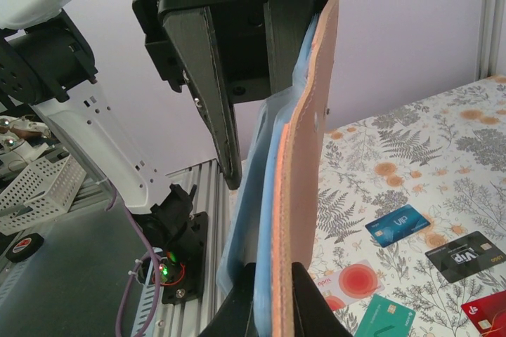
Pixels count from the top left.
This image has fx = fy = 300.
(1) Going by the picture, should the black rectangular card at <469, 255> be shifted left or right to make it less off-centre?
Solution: left
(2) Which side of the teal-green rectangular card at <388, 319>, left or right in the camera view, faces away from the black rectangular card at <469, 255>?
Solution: left
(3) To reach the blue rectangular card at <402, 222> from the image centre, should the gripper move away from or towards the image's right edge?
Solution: towards
